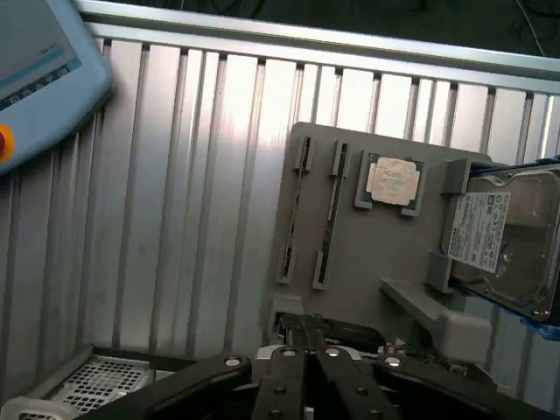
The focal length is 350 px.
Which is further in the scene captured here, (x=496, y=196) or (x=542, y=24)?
(x=542, y=24)

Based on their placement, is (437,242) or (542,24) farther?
(542,24)

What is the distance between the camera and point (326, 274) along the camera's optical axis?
33.4 centimetres

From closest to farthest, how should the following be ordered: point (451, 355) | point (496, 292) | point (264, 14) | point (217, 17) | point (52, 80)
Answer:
point (451, 355) → point (496, 292) → point (52, 80) → point (217, 17) → point (264, 14)

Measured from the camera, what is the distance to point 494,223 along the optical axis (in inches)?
10.38

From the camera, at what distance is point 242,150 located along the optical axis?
1.165ft

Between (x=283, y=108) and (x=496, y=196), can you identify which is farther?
(x=283, y=108)

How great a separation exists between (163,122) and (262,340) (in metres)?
0.25

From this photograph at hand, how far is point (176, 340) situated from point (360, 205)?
23.7 centimetres

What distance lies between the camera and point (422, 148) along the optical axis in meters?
0.35

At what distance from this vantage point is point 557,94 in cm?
35.2

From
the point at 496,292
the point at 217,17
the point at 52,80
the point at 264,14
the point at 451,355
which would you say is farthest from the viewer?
the point at 264,14

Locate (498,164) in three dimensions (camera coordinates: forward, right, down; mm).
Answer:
(309, 199, -45)

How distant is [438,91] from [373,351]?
264 mm

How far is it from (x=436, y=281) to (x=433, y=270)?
11mm

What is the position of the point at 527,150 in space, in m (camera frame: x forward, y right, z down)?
(0.354, 0.258, -0.067)

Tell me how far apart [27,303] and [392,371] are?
15.79 inches

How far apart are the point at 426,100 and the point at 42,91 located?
14.69 inches

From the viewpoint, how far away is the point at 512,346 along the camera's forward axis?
36.5 centimetres

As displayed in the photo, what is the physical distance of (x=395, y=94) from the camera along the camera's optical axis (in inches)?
13.86

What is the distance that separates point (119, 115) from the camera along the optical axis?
35.3 centimetres

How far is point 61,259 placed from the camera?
0.36 m

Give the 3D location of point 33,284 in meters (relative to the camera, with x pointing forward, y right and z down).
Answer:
(0.359, -0.258, 0.074)
